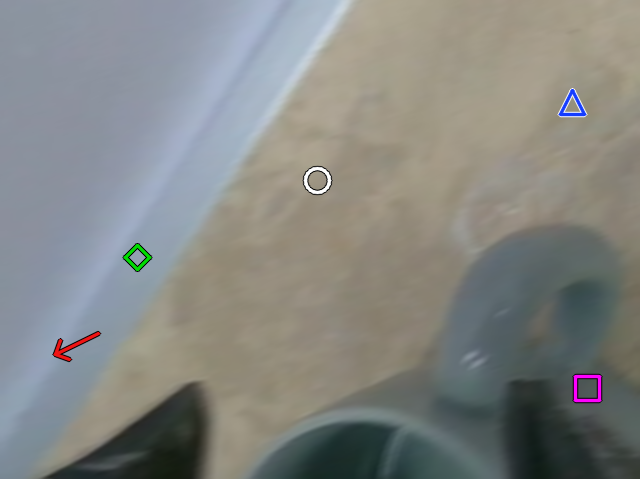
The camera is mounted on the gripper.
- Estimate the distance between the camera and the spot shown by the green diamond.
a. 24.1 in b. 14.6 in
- b
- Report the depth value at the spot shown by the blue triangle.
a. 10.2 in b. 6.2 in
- a
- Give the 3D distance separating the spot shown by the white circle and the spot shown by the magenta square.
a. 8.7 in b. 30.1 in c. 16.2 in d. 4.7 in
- d
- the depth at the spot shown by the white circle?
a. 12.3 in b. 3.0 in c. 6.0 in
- a
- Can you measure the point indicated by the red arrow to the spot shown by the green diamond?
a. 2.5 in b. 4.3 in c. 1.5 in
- a
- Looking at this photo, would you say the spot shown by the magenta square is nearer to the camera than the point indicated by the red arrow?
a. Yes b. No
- a
